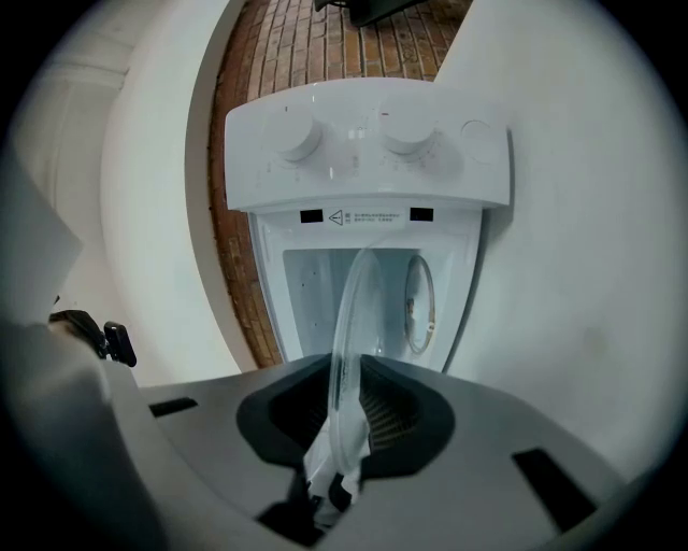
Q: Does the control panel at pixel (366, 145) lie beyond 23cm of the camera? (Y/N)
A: N.
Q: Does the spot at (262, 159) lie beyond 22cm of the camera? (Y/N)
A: N.
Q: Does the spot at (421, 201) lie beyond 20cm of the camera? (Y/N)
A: N.
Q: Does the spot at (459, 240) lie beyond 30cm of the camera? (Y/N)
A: N.
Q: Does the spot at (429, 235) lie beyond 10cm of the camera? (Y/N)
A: Y.
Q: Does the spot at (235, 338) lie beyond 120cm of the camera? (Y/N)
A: N.
